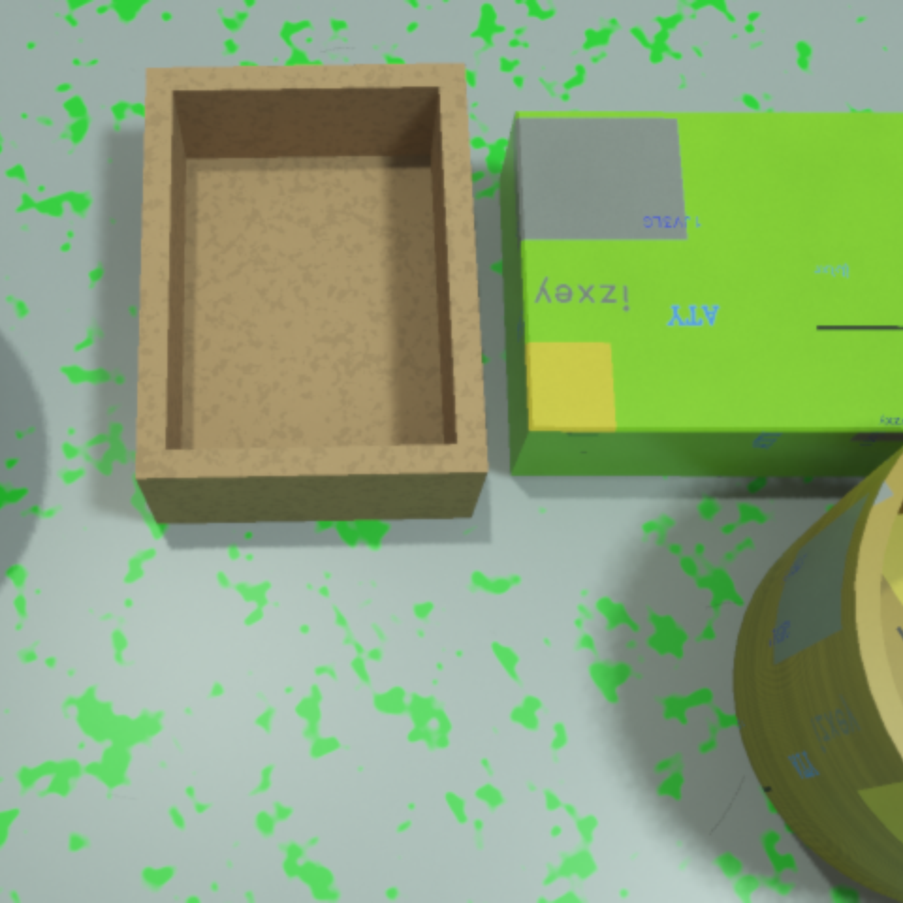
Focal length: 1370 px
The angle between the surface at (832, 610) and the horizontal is 90 deg.
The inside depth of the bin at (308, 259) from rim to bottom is 0.031 meters.
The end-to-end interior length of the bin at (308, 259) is 0.088 meters.
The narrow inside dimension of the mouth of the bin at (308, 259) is 0.062 meters.
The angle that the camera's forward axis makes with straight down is 19 deg.
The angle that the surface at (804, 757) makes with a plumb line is 1 deg.
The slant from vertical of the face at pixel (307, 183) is 90 deg.
